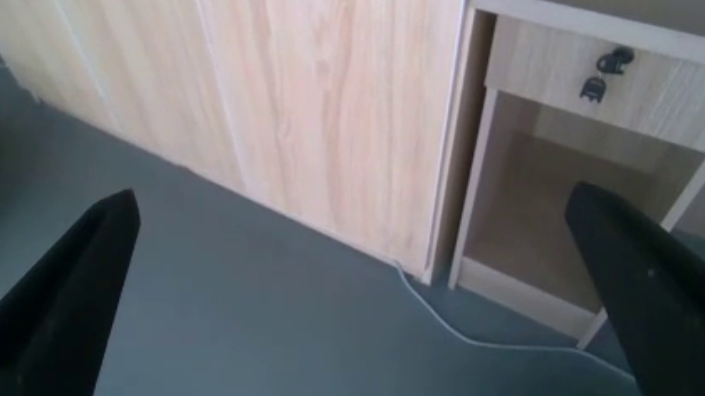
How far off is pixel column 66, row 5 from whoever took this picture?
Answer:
1.024 meters
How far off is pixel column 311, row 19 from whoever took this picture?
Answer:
0.759 meters
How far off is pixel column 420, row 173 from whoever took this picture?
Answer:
0.867 meters
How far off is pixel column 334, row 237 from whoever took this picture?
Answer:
1.210 meters
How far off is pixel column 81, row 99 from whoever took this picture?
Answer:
1.266 meters
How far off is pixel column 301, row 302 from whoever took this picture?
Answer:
1.108 meters
